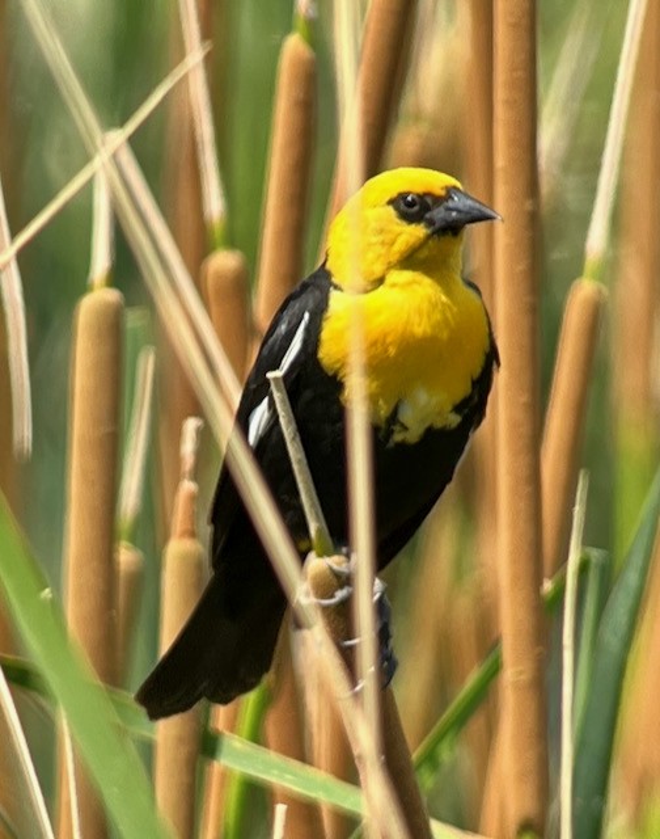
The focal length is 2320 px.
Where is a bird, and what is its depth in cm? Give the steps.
Location: (400, 404)
Edges: (156, 719), (458, 184)
Size in the image = √((458 − 156)² + (719 − 184)²) = 614 px
Real size ≈ 23.7 cm
Depth = focal length × real size / size in the image = 2320 × 23.7 / 614 = 89.6 cm
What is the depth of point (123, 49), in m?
0.967
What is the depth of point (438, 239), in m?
0.895
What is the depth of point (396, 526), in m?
0.942
